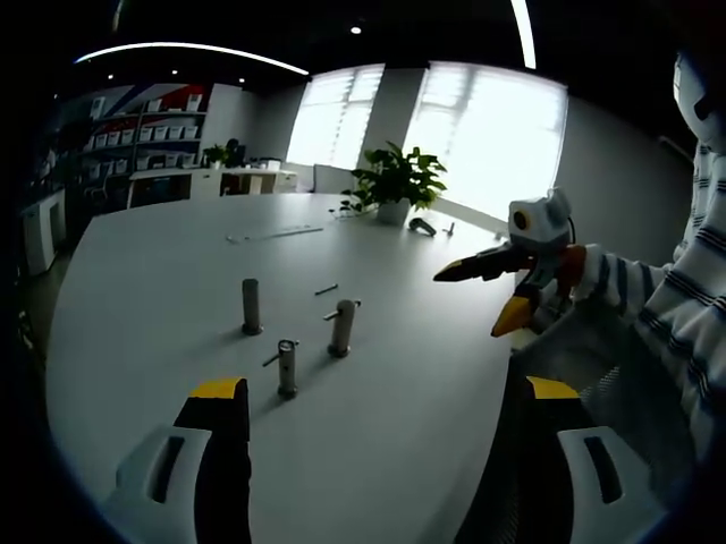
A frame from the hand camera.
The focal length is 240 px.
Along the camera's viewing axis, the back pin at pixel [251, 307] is 0.237m out.
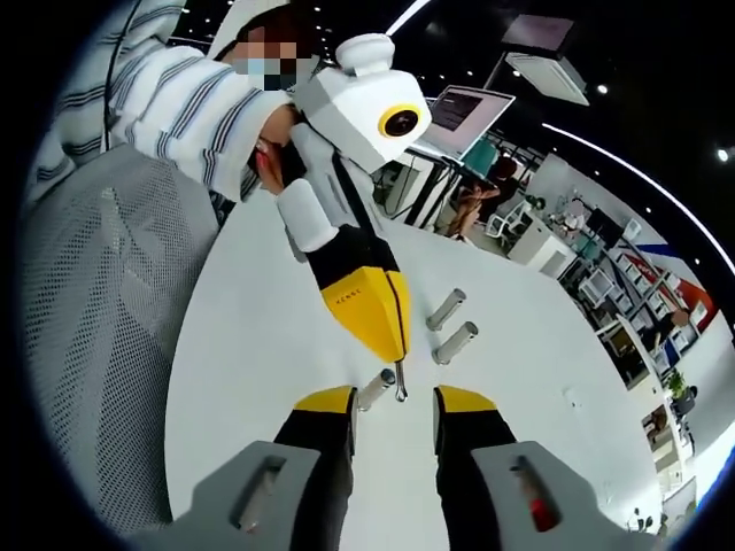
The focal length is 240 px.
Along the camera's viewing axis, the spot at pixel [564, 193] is 4.079m out.
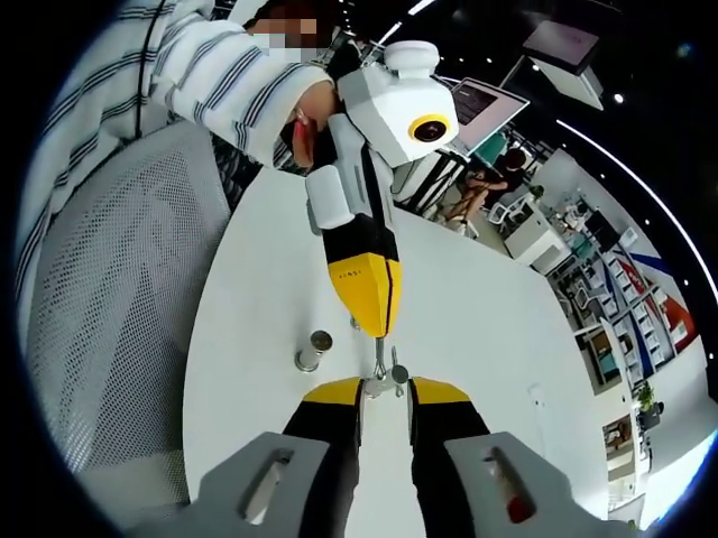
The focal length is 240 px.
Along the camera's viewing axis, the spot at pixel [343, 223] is 0.117m out.
